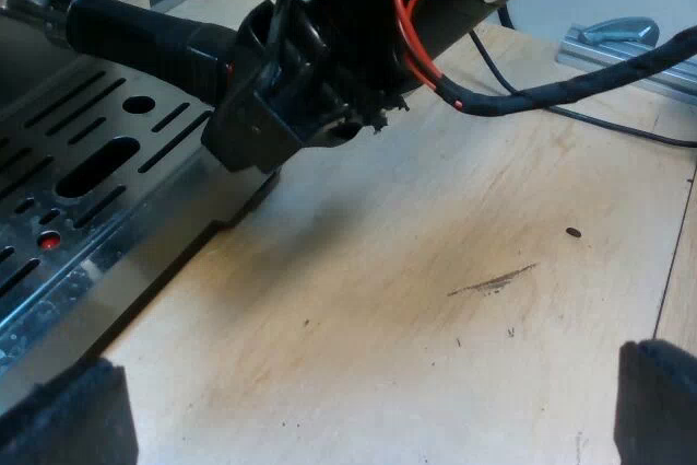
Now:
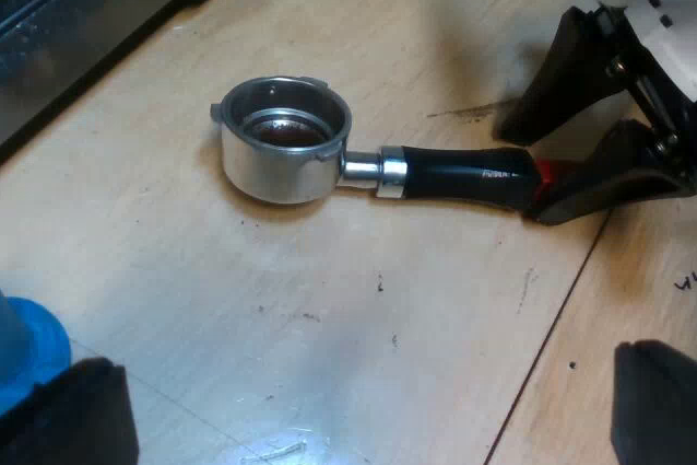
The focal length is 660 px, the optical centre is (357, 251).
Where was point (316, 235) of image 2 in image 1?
[356, 426]
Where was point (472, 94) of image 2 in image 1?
[487, 268]
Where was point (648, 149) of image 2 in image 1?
moved
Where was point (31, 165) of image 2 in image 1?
hidden
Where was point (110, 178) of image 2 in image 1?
[156, 399]
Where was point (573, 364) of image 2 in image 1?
out of view
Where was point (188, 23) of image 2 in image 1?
[221, 246]
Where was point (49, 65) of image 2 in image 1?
[97, 304]
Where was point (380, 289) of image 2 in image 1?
out of view
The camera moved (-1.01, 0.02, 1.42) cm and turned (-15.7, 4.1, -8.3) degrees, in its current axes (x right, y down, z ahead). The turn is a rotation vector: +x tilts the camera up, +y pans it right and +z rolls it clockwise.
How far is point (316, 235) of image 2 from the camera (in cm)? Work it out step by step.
Same point in image 1: (356, 426)
Lens distortion: small
Without the rotation = (356, 426) rotated by (15.7, -4.1, 8.3) degrees = (298, 237)
Shift in x = 298 − 316 = -18 px
Pixels from centre = 298 − 357 = -59 px
Depth = (focal length × move right − pixels from centre × move ahead) ÷ shift = (660 × (-1.01) − (-59) × 1.42) ÷ (-18) = (-666.6 − (-83.78)) ÷ (-18) = -582.82 ÷ (-18) = 32.4 cm
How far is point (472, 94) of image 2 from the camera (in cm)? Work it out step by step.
Same point in image 1: (487, 268)
Lens distortion: small
Without the rotation = (487, 268) rotated by (15.7, -4.1, 8.3) degrees = (451, 101)
Shift in x = 451 − 472 = -21 px
Pixels from centre = 451 − 357 = 94 px
Depth = (focal length × move right − pixels from centre × move ahead) ÷ shift = (660 × (-1.01) − 94 × 1.42) ÷ (-21) = (-666.6 − 133.48) ÷ (-21) = -800.08 ÷ (-21) = 38.1 cm
